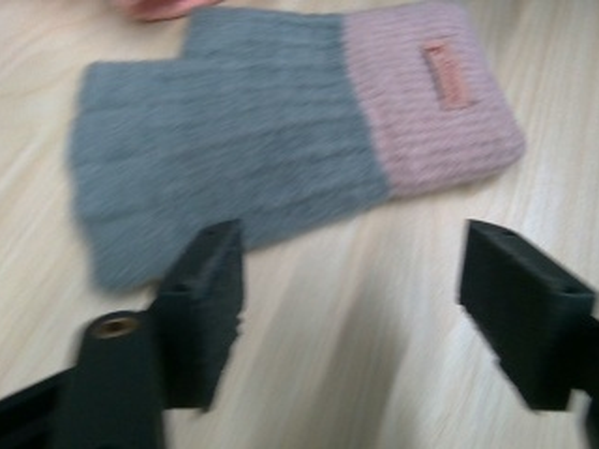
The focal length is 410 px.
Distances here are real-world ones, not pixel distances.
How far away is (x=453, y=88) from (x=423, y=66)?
0.01 meters

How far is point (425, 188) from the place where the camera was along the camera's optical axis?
14.1cm

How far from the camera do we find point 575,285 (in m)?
0.07

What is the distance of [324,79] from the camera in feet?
0.50

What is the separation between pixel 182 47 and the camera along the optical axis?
0.552ft

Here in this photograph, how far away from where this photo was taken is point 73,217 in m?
0.14

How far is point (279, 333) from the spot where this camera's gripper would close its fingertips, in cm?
3.7

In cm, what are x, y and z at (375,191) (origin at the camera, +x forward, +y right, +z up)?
(13.8, 2.6, 1.1)

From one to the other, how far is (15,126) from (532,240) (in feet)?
0.64

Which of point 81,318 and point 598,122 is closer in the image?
point 81,318

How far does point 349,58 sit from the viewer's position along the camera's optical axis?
157 mm

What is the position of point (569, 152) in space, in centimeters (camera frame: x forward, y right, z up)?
(15.7, 10.8, 2.9)

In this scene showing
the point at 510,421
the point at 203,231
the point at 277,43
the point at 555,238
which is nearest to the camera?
the point at 203,231

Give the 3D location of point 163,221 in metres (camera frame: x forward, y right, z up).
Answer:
(0.133, -0.043, 0.001)

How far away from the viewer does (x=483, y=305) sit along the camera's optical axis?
87mm

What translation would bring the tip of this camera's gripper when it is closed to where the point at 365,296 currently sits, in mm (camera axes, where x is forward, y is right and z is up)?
(20, 7, -16)

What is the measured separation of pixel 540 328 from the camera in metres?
0.07

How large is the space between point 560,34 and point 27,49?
0.771 feet

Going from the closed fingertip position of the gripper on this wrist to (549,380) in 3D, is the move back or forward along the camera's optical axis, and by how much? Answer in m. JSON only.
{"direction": "back", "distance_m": 0.044}

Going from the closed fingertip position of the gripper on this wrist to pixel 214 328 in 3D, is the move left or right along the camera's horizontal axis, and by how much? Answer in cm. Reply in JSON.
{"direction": "left", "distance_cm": 3.0}

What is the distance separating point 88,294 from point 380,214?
0.329 ft

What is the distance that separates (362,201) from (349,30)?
75 millimetres

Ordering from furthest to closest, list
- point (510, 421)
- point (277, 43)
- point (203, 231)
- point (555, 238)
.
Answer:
point (277, 43), point (555, 238), point (510, 421), point (203, 231)

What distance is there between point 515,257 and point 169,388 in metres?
0.07

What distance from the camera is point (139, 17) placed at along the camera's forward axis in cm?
17.2

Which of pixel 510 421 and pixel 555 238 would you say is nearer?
pixel 510 421
